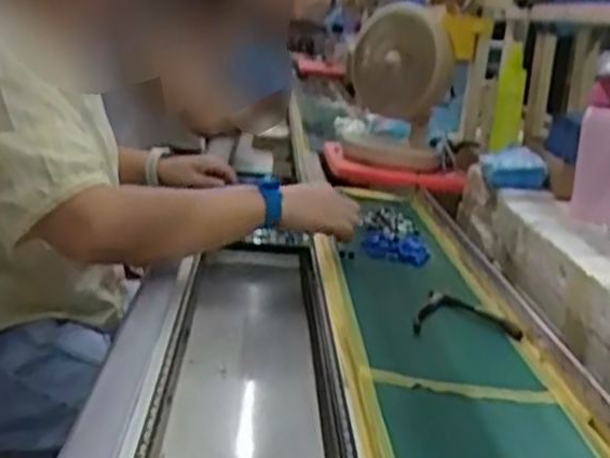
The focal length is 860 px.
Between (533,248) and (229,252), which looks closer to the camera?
(533,248)

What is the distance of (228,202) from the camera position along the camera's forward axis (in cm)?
100.0

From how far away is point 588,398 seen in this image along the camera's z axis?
2.376 ft

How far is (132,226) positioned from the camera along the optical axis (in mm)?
939

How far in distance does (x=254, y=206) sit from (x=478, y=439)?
469mm

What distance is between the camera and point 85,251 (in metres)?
0.935

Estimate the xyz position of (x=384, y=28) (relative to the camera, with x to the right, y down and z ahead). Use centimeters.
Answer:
(15.4, -38.5, 165.0)

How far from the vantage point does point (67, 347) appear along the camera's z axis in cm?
112.8

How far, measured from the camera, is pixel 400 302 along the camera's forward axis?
3.069 feet

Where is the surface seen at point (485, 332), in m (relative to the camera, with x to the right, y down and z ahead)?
(0.188, 0.108, 0.897)

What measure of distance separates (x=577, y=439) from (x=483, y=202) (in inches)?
32.16

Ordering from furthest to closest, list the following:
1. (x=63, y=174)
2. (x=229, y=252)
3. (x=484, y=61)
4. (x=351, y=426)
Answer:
(x=484, y=61), (x=229, y=252), (x=63, y=174), (x=351, y=426)

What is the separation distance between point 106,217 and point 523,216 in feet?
2.070

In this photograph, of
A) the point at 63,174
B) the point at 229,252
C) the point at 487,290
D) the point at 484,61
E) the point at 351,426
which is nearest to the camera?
the point at 351,426

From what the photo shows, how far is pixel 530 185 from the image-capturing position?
4.668 feet

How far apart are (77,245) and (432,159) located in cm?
102.9

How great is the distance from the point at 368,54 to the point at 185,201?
0.787 metres

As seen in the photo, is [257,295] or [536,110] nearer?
[257,295]

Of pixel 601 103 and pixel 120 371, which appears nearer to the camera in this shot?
pixel 120 371

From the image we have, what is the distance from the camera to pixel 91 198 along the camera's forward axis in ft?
2.898

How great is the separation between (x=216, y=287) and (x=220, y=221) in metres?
0.434

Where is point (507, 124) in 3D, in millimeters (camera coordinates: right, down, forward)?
(360, -185, 1524)

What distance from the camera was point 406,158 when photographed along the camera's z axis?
5.815 ft
